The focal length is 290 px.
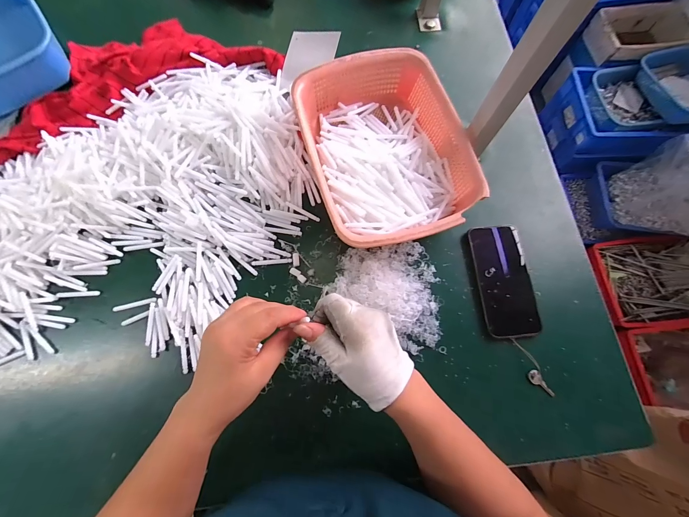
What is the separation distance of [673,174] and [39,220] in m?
1.507

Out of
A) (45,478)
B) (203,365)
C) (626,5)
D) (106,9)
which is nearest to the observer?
(203,365)

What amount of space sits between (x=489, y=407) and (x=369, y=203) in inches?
12.38

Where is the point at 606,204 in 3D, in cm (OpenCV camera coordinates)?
(89.4, -18.5, 100.0)

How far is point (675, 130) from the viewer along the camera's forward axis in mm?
922

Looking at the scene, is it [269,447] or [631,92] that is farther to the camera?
[631,92]

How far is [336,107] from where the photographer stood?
0.493 meters

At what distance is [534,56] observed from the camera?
11.79 inches

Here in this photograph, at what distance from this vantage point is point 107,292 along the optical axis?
0.423m

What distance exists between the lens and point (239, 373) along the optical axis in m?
0.262

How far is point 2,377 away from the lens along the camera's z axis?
38.6cm

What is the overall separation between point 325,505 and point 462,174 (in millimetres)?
418

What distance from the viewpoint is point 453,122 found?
0.422 m

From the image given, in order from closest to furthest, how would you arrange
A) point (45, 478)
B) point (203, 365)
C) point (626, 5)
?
1. point (203, 365)
2. point (45, 478)
3. point (626, 5)

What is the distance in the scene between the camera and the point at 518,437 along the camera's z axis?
37.1 centimetres

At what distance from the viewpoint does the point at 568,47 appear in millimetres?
1171

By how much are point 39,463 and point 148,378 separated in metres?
0.151

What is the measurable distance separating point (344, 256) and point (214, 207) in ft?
0.706

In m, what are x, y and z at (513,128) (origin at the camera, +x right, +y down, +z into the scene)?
(0.276, -0.214, 0.480)

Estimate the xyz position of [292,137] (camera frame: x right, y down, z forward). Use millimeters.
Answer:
(-82, -193, 467)

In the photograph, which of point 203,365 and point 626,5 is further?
point 626,5

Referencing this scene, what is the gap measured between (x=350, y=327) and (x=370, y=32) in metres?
0.580

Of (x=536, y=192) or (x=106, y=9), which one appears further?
(x=106, y=9)
